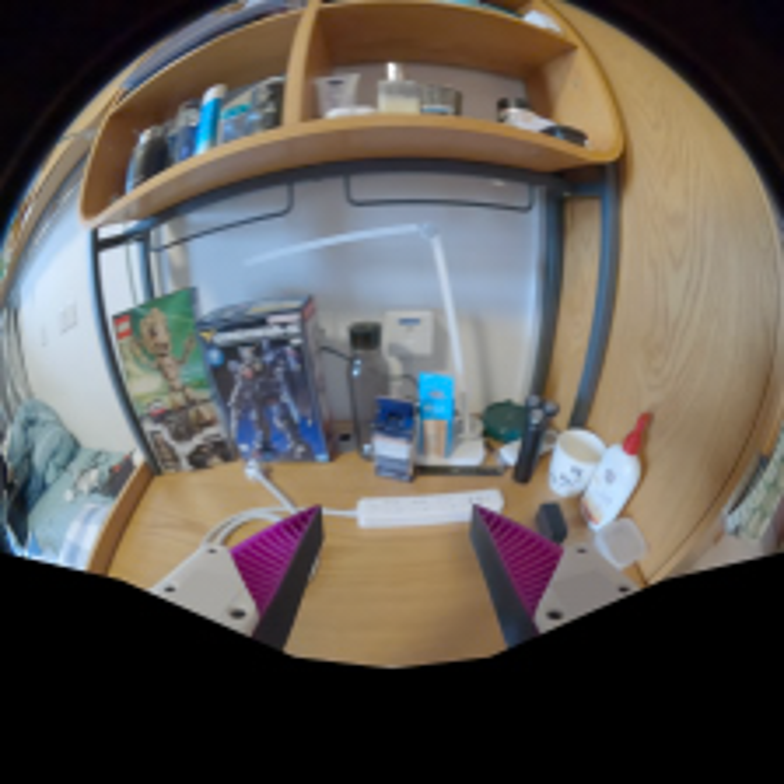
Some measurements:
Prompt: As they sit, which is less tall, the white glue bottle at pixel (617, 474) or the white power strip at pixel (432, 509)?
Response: the white power strip

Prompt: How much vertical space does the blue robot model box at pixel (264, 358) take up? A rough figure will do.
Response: 0.30 m

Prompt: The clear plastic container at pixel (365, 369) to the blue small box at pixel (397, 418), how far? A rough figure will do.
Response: 0.09 m

